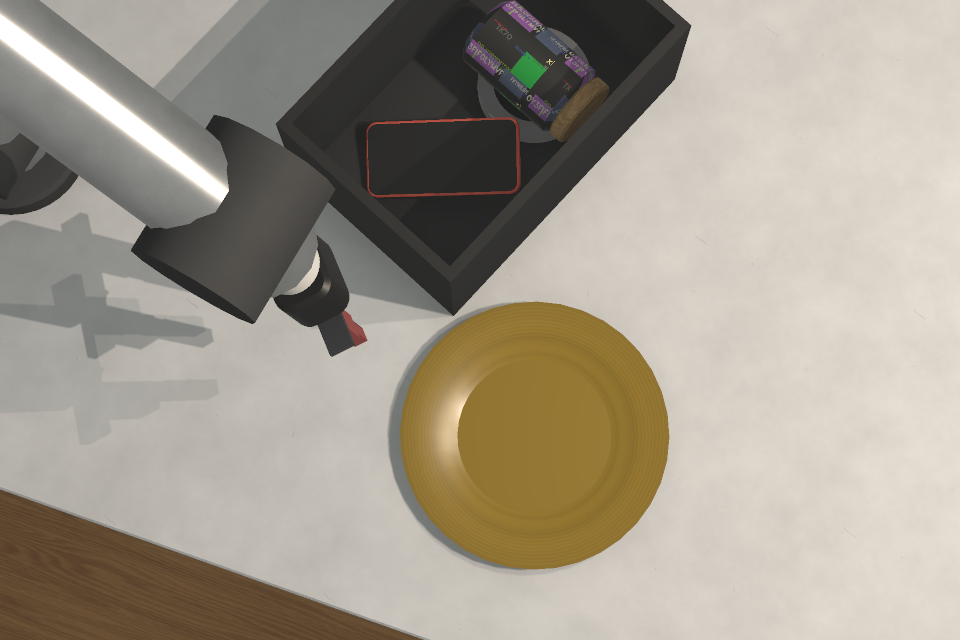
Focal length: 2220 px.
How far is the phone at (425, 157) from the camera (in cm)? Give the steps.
Actual size ~ 14.0 cm
Edge pixels: (367, 159), (519, 155)
Size in the image = sqrt((519 - 367)**2 + (159 - 155)**2) = 152 px
Distance = focal length * actual size / size in the image = 2220 * 14.0 / 152 = 204.5 cm
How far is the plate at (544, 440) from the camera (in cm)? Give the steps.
Actual size ~ 23.7 cm
Edge pixels: (415, 376), (654, 495)
Size in the image = sqrt((654 - 415)**2 + (495 - 376)**2) = 267 px
Distance = focal length * actual size / size in the image = 2220 * 23.7 / 267 = 197.1 cm
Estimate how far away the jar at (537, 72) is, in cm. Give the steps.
Actual size ~ 12.7 cm
Edge pixels: (480, 22), (588, 117)
Size in the image = sqrt((588 - 480)**2 + (117 - 22)**2) = 144 px
Distance = focal length * actual size / size in the image = 2220 * 12.7 / 144 = 195.8 cm
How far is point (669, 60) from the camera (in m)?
1.927
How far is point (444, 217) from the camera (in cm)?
202.3
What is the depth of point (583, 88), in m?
1.946
